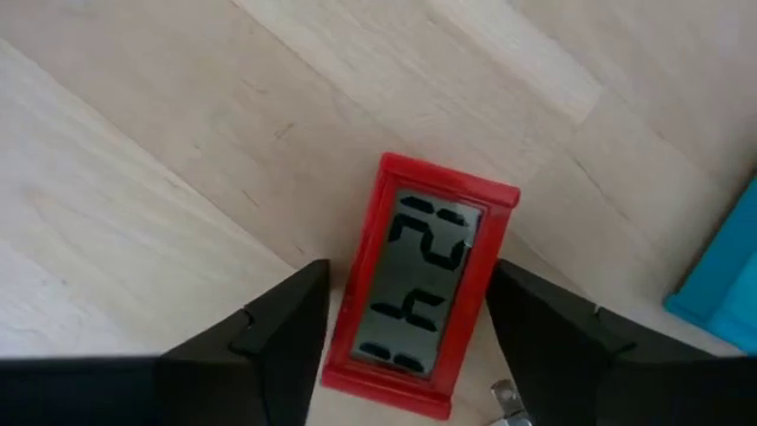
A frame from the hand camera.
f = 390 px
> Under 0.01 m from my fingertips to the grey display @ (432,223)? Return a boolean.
false
